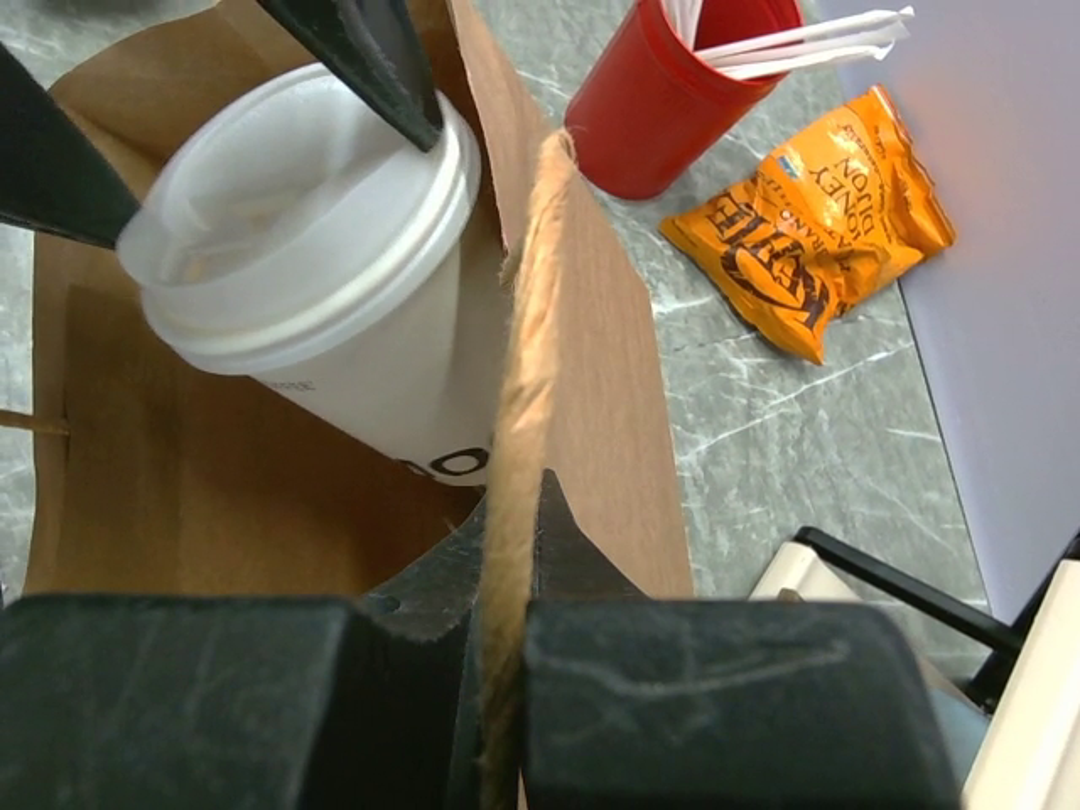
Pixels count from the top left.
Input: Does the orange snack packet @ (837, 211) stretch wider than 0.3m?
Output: no
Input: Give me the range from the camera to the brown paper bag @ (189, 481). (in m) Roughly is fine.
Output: 0.22m
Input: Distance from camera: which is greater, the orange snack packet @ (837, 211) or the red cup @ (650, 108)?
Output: the orange snack packet
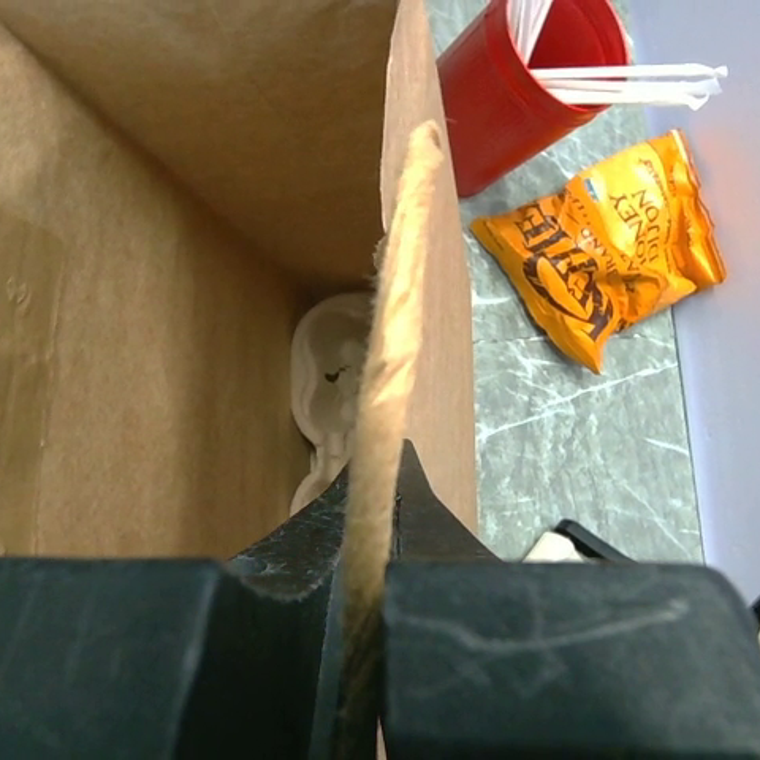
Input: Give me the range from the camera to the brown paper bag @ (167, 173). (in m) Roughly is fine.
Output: 0.26m
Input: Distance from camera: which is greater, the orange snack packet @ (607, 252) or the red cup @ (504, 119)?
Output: the orange snack packet
